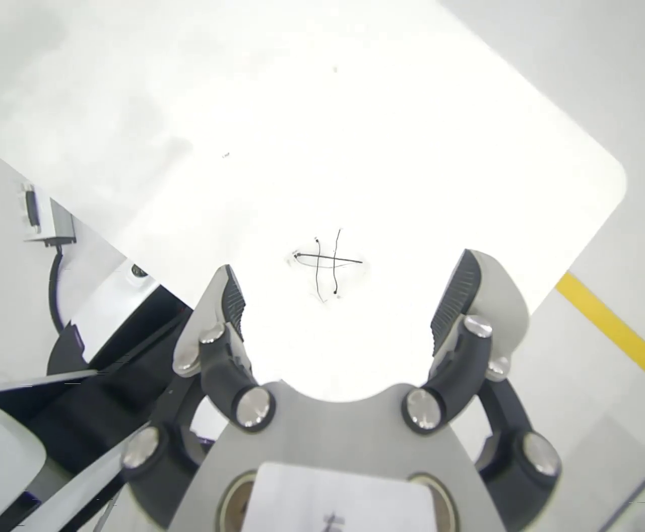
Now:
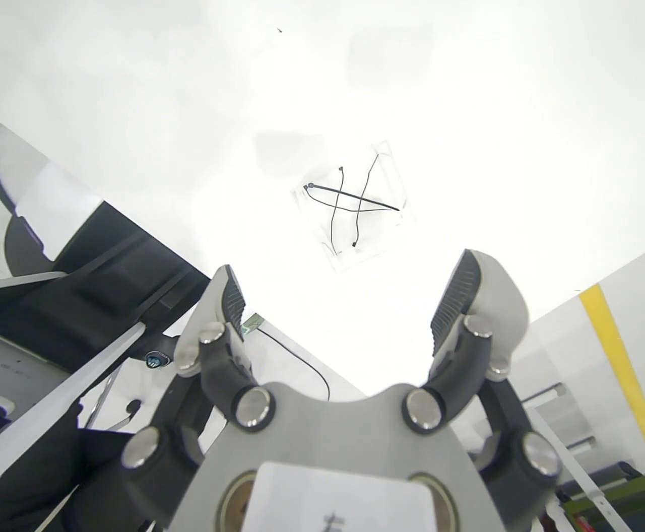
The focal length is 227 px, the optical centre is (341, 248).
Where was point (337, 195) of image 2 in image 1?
[318, 258]
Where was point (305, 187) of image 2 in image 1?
[295, 256]
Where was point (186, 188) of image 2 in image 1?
[216, 269]
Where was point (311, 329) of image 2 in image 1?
[312, 375]
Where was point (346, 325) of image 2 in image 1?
[342, 366]
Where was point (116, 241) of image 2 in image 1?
[146, 336]
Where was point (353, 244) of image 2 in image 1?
[334, 292]
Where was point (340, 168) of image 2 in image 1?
[316, 240]
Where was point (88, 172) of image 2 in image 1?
[155, 268]
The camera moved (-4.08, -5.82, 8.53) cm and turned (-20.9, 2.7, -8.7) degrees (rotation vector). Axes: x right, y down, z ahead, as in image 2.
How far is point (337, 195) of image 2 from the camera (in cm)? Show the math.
Match in image 1: (318, 258)
Lens distortion: small
With the camera's turn undone = (318, 258) rotated by (20.9, -2.7, 8.7) degrees = (311, 168)
Parallax in y = 168 - 195 = -27 px
Pixels from centre = 168 - 248 = -80 px
Depth = (focal length * move down - pixels from centre * move ahead) / parallax = (227 * (-5.82) - (-80) * 8.53) / (-27) = (-1321.14 - (-682.4)) / (-27) = -638.74 / (-27) = 23.7 cm
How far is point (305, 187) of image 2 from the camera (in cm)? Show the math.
Match in image 1: (295, 256)
Lens distortion: small
With the camera's turn undone = (295, 256) rotated by (20.9, -2.7, 8.7) degrees = (286, 162)
Parallax in y = 162 - 187 = -25 px
Pixels from centre = 162 - 248 = -86 px
Depth = (focal length * move down - pixels from centre * move ahead) / parallax = (227 * (-5.82) - (-86) * 8.53) / (-25) = (-1321.14 - (-733.58)) / (-25) = -587.56 / (-25) = 23.5 cm
